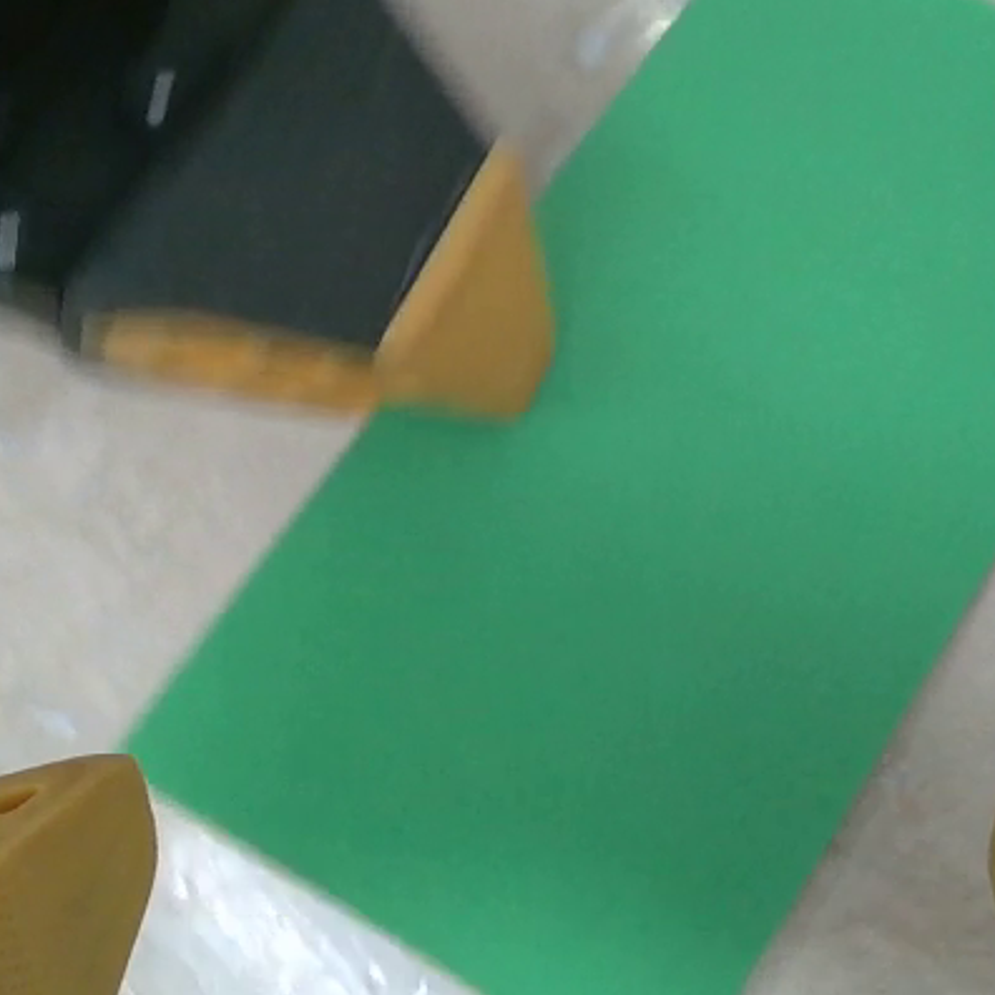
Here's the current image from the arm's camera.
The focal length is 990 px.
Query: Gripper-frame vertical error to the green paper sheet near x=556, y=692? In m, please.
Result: 0.042 down
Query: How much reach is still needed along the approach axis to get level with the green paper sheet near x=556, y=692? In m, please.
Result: 0.064
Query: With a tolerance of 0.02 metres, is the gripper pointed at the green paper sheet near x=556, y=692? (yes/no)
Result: no
